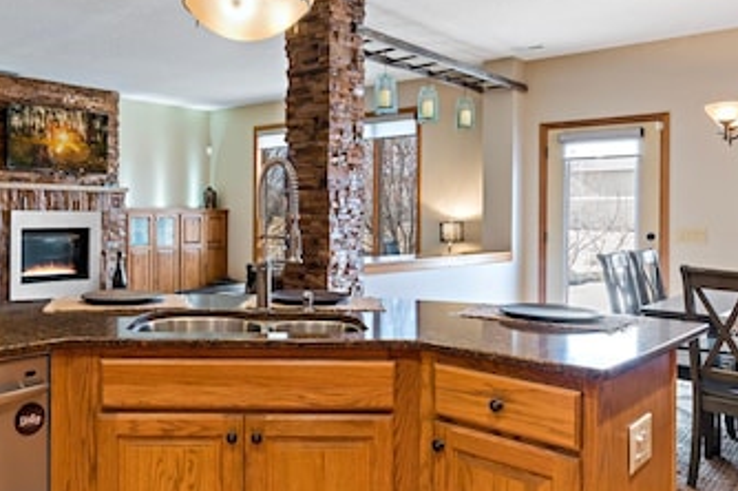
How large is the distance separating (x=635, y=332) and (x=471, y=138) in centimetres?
489

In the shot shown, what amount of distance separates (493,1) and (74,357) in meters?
3.70

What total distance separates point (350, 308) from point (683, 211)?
165 inches

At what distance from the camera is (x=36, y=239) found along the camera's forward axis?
6996 mm

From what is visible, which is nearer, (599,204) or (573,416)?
(573,416)

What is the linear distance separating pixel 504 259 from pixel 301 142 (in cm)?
290

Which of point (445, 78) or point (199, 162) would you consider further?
point (199, 162)

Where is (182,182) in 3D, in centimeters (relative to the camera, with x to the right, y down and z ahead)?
(-244, -82, 895)

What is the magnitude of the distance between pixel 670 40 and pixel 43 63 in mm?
5299

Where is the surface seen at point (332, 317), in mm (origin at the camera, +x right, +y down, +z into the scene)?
(-137, 251, 2513)

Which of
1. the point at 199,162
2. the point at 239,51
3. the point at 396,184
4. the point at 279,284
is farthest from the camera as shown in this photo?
the point at 199,162

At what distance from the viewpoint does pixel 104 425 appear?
1.95 m

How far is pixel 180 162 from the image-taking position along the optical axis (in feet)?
29.2

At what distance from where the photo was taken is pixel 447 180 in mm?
7121

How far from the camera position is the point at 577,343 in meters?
2.04

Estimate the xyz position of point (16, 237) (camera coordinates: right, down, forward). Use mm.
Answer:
(-3555, -74, 6691)

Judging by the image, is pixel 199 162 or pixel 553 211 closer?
pixel 553 211

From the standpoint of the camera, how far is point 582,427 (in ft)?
5.92

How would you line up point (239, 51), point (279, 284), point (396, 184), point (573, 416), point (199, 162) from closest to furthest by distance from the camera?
point (573, 416) → point (279, 284) → point (239, 51) → point (396, 184) → point (199, 162)

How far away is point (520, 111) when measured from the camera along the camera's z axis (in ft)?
21.7

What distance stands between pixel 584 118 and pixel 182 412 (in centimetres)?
521

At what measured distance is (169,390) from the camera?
1.97 meters

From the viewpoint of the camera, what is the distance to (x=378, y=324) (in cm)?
233
